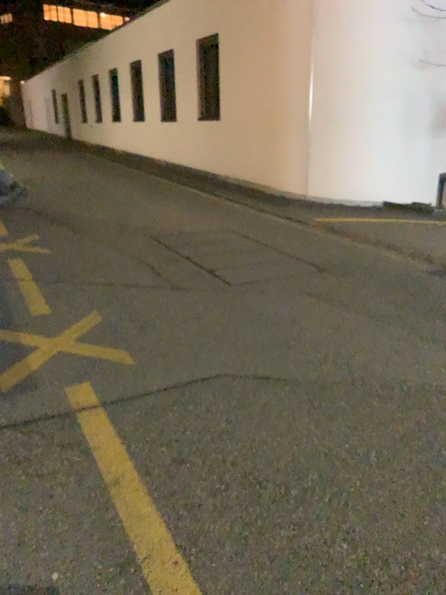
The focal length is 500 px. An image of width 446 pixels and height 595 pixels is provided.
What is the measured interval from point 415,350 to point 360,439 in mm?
1235

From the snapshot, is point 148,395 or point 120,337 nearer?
point 148,395

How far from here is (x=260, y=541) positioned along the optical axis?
1922 mm

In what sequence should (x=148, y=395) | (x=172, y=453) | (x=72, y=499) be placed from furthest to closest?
(x=148, y=395) → (x=172, y=453) → (x=72, y=499)

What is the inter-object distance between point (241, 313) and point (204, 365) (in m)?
0.93

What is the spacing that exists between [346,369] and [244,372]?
0.67m

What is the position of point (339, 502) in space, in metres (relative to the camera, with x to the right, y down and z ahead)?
(0.50, 0.89, 2.12)

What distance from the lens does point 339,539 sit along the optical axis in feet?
6.35

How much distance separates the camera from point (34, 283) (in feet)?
15.4

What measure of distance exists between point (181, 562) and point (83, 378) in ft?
4.86

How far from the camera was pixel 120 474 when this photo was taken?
7.37 feet

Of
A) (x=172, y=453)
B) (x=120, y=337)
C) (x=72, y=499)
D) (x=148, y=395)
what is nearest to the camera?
(x=72, y=499)

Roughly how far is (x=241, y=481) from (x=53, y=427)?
1023mm

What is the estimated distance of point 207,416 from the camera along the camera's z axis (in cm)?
272

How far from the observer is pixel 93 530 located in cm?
195

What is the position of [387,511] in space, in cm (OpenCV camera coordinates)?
(69, 91, 207)

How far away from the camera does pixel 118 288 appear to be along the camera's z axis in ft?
15.1

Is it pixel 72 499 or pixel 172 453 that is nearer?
pixel 72 499

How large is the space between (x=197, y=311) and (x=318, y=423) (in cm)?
172

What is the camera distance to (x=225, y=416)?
2.72 metres

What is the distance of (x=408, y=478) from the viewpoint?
7.40 feet

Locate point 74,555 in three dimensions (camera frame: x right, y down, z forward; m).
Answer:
(-0.54, 0.97, 1.84)
